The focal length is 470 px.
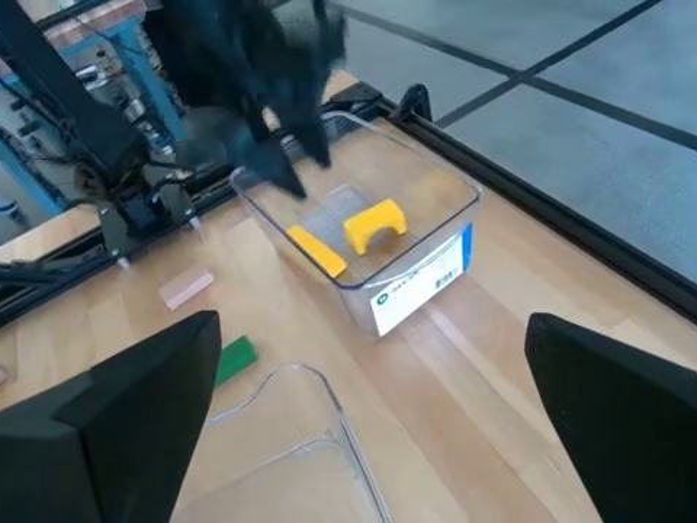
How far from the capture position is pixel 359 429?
0.398 metres

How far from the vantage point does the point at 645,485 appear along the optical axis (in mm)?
75

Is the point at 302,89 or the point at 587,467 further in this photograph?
the point at 302,89

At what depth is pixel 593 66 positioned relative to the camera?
7.038ft

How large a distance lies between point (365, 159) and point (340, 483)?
0.404 m

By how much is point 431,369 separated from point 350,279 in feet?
0.438

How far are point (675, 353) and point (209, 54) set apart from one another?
1.434 feet

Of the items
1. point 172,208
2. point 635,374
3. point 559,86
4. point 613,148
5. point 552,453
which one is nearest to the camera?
point 635,374

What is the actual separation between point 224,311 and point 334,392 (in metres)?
0.168

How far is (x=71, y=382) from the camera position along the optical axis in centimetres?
6.9

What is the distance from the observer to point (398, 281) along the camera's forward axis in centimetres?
39.6

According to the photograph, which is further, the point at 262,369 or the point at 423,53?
the point at 423,53

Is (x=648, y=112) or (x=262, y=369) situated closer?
(x=262, y=369)

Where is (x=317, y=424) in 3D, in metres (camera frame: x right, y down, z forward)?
(-0.028, 0.143, 0.409)

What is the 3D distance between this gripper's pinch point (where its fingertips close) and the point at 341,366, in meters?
0.341

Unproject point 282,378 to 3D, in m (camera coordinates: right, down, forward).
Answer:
(-0.064, 0.112, 0.446)

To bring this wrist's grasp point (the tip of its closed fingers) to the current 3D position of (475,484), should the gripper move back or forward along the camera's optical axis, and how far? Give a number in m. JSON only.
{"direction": "forward", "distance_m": 0.242}

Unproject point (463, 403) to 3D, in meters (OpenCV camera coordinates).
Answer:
(0.096, 0.118, 0.395)

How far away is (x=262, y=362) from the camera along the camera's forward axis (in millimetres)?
461

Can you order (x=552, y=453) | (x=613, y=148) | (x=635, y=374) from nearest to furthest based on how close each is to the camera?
(x=635, y=374)
(x=552, y=453)
(x=613, y=148)

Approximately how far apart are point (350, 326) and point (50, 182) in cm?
177.1

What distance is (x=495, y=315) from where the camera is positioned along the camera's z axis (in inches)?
17.36

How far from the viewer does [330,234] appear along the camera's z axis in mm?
544

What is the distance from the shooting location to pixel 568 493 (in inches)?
13.22

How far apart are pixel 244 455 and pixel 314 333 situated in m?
0.131

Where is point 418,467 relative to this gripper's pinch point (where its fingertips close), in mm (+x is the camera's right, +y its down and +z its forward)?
(50, 142, 258)

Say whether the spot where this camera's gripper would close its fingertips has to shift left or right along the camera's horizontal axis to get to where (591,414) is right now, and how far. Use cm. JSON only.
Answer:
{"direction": "right", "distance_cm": 3.9}
